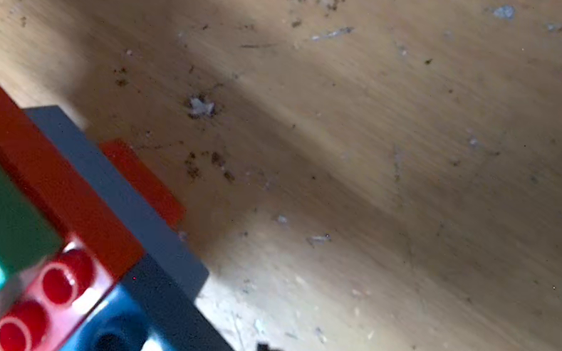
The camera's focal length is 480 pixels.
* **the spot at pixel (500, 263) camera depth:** 14.7 cm
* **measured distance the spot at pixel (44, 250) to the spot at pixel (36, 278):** 0.7 cm
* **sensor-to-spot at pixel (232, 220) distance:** 14.9 cm
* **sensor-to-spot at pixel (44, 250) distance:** 8.1 cm
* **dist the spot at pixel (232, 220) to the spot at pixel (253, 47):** 4.9 cm
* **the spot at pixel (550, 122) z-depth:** 14.0 cm
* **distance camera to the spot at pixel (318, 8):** 13.8 cm
